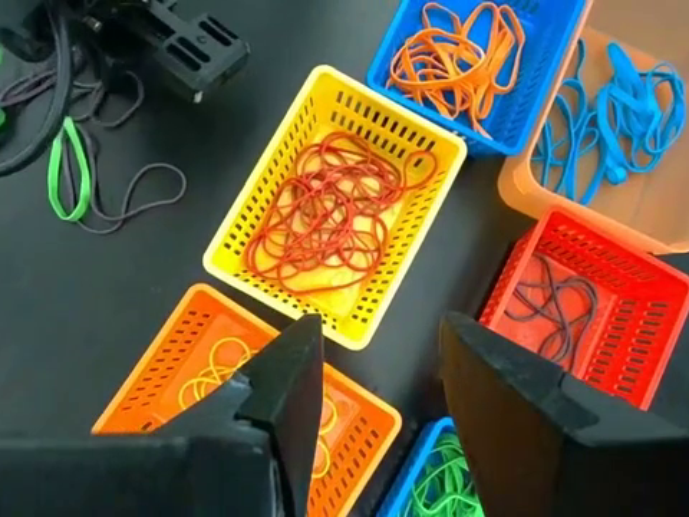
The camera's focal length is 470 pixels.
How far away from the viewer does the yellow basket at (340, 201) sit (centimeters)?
About 34.2 cm from the camera.
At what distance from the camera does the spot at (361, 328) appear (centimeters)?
29.8 cm from the camera.
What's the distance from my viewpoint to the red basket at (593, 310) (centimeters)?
About 35.6 cm.
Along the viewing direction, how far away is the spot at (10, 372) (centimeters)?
31.5 cm, roughly.
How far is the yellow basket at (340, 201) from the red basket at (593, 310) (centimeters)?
The distance is about 20.7 cm.
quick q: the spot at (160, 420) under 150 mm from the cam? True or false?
false
